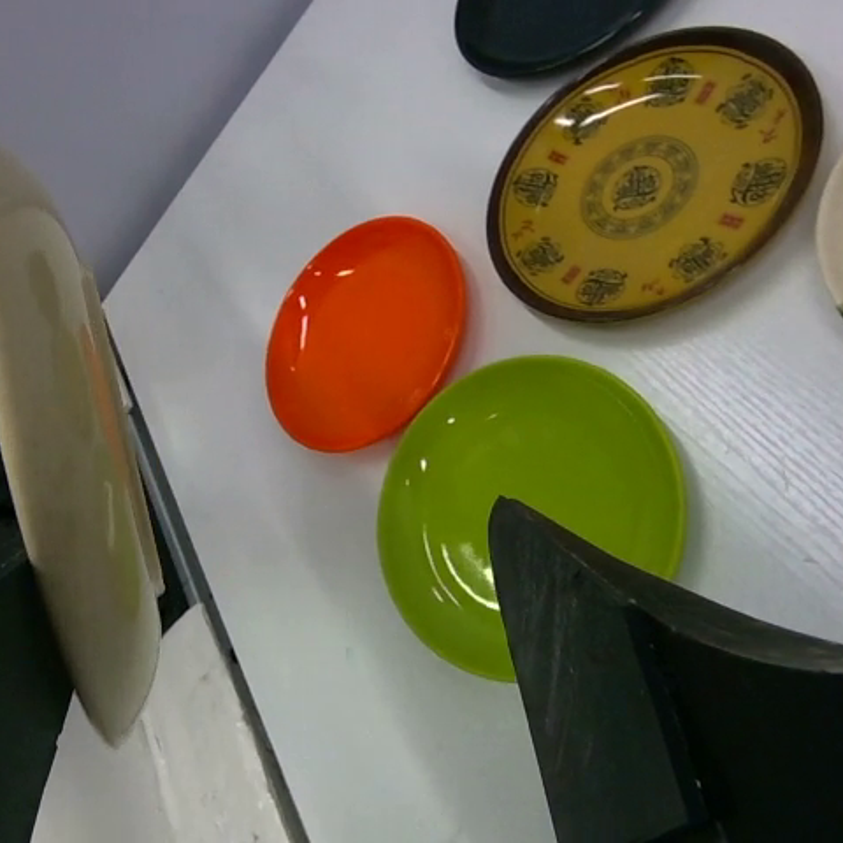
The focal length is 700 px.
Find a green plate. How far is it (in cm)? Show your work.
Position in the image: (541, 431)
Opposite edges: (391, 591), (658, 419)
Span in the image = sqrt((658 - 391)**2 + (591 - 419)**2) = 318 px
True span ~ 15.0 cm
Distance = focal length * true span / span in the image = 700 * 15.0 / 318 = 33.0 cm
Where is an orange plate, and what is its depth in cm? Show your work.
Position in the image: (366, 334)
Opposite edges: (283, 426), (447, 243)
Span in the image = sqrt((447 - 283)**2 + (426 - 243)**2) = 246 px
True span ~ 14.8 cm
Distance = focal length * true span / span in the image = 700 * 14.8 / 246 = 42.1 cm
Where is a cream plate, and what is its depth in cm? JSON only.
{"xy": [34, 299], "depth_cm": 11.2}
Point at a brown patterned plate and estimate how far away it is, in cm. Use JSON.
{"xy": [655, 174], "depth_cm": 32.7}
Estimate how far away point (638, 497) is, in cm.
28.8
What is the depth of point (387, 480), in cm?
36.9
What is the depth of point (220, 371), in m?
0.528
